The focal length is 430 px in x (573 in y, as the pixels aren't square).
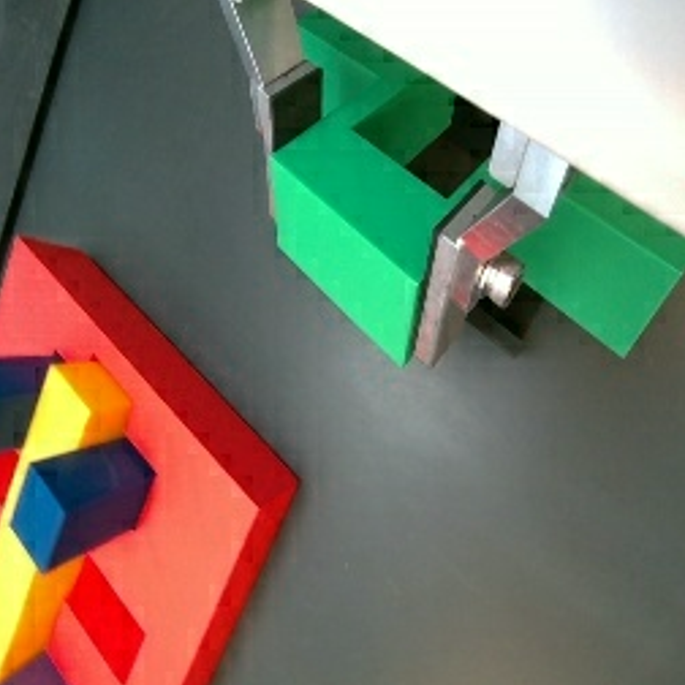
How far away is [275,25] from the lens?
14.0 cm

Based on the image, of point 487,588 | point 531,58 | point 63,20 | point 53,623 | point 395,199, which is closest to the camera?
point 531,58

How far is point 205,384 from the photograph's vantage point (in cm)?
29.0

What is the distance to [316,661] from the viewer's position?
0.882 ft

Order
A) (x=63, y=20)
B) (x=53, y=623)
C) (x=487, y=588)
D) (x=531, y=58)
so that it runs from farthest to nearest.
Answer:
1. (x=63, y=20)
2. (x=53, y=623)
3. (x=487, y=588)
4. (x=531, y=58)

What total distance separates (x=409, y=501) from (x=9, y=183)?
38.2cm

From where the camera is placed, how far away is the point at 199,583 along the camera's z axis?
236 millimetres

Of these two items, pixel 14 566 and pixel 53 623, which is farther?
pixel 53 623

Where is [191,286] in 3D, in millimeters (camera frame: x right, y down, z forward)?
(-109, -30, 304)

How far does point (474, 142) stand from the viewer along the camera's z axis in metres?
0.227

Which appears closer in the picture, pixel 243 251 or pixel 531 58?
pixel 531 58

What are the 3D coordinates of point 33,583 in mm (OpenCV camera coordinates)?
(-185, 108, 247)

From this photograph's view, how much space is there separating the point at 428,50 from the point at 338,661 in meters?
0.267

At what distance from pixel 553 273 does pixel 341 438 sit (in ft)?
0.486

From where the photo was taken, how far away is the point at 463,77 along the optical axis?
7.6 centimetres

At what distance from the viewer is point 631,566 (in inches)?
8.32

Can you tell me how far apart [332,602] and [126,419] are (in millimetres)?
153

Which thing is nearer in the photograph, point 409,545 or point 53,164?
point 409,545

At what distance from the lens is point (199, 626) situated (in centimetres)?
23.6

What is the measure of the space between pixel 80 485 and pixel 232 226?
151 mm

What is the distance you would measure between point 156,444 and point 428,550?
165 mm

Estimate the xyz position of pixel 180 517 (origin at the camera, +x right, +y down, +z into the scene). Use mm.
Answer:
(-93, 76, 241)

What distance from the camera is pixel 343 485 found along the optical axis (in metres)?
0.263
